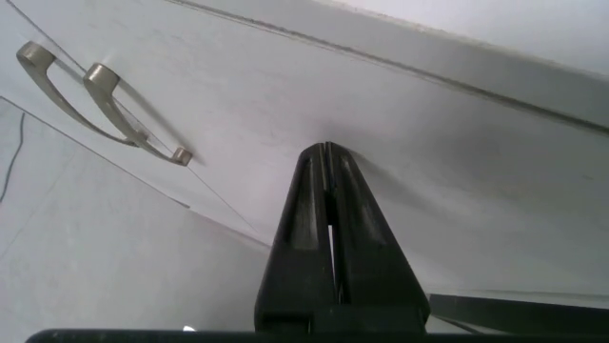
Q: Pixel (x=337, y=133) — depth? [meters]
A: 0.159 m.
Q: How far are pixel (x=81, y=158) and pixel (x=337, y=133) from each other? [meters]
A: 1.182 m.
Q: Between pixel (x=116, y=319) and pixel (x=81, y=158), what's closest to the camera?
A: Pixel (x=116, y=319).
Q: Find the real distance, not the image one, between pixel (x=108, y=234) and pixel (x=116, y=319). [meters]
A: 0.251 m.
Q: what's the real distance pixel (x=162, y=266) to pixel (x=255, y=279)
[meters]
A: 0.285 m.
